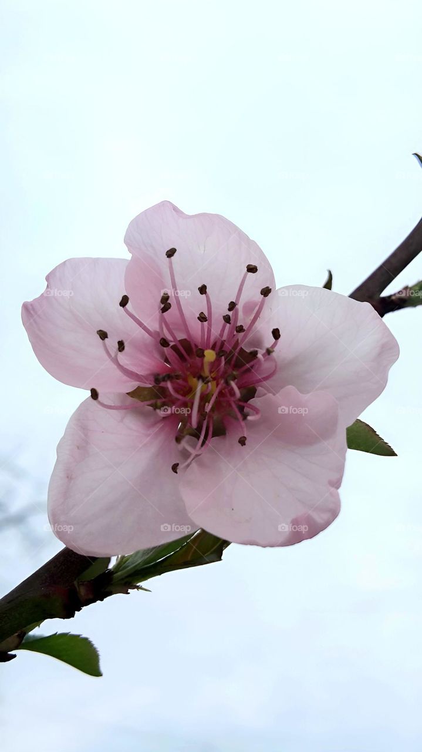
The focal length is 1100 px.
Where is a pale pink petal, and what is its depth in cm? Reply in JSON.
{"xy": [273, 474], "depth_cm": 10.9}
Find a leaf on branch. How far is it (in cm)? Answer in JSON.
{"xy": [168, 557], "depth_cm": 10.8}
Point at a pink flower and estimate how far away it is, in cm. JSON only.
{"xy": [199, 388], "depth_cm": 11.4}
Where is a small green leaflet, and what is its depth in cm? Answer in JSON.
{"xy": [66, 650], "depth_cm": 11.8}
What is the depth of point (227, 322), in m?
0.117
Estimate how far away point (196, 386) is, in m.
0.123
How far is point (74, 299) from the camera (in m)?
0.115
